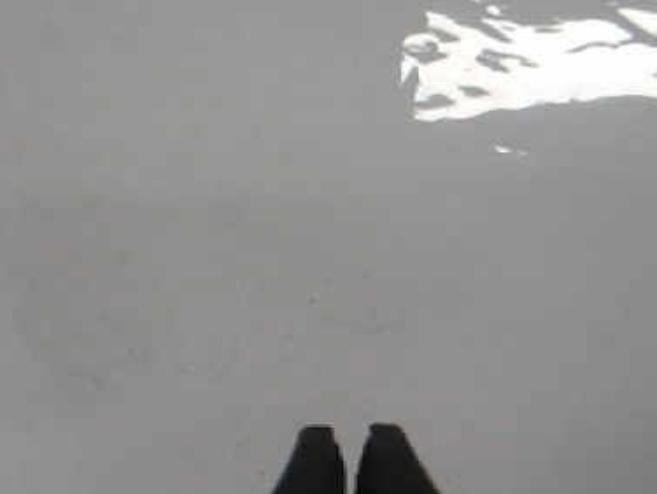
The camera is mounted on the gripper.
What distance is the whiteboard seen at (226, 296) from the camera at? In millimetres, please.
roughly 175 millimetres

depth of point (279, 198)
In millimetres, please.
roughly 177 millimetres

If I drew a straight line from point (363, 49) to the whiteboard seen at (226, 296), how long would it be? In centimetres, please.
roughly 5.9 centimetres

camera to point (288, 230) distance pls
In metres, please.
roughly 0.176 metres

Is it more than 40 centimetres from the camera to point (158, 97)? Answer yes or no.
no

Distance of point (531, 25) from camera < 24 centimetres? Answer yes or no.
yes

